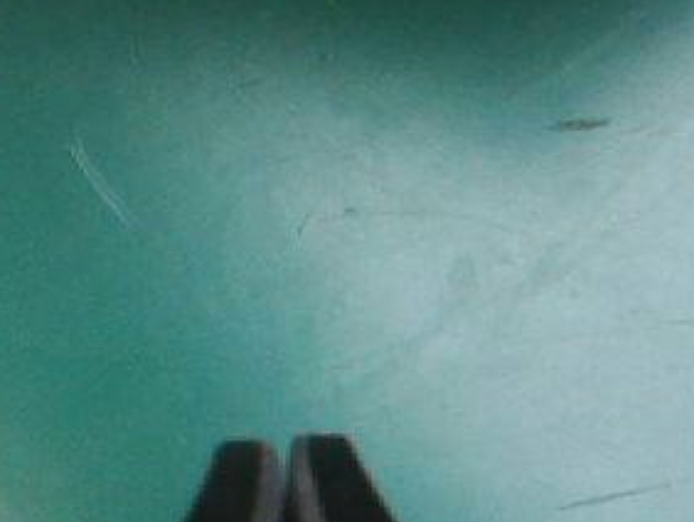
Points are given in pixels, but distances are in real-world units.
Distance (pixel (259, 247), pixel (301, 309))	1.3 centimetres
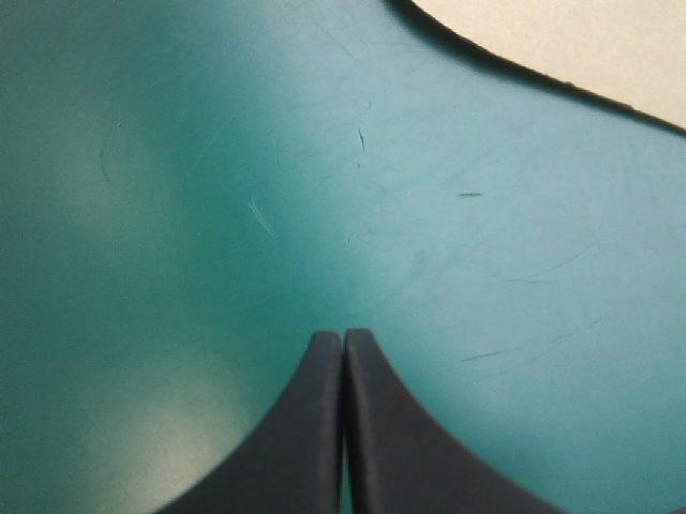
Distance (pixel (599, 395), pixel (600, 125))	9.9 centimetres
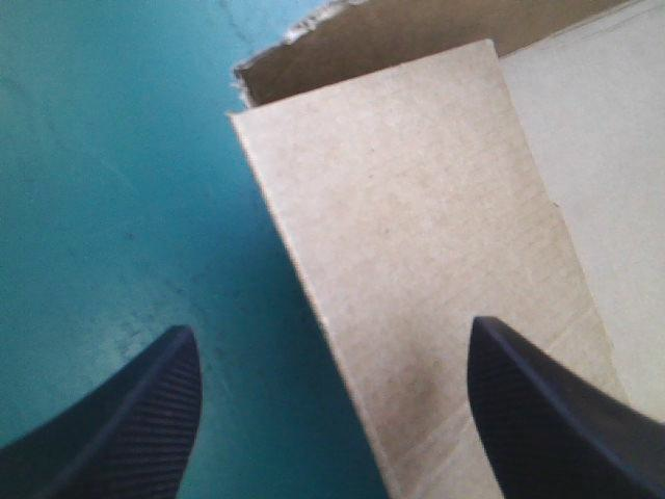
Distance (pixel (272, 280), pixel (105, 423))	15.7 centimetres
